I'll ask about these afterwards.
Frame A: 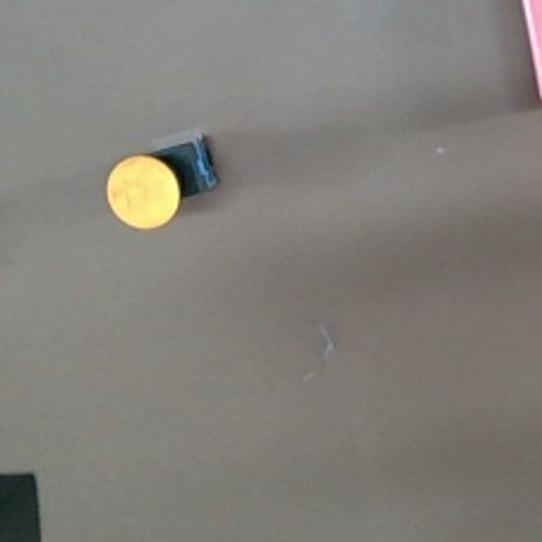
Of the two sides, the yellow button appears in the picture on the left.
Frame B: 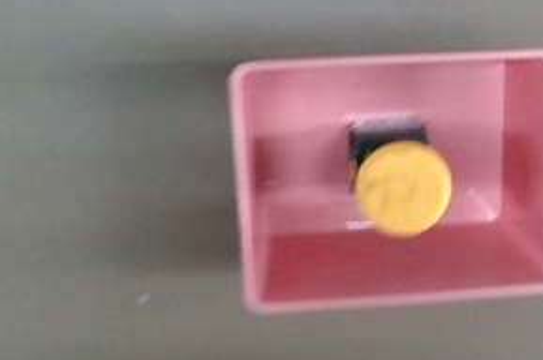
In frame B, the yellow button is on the right.
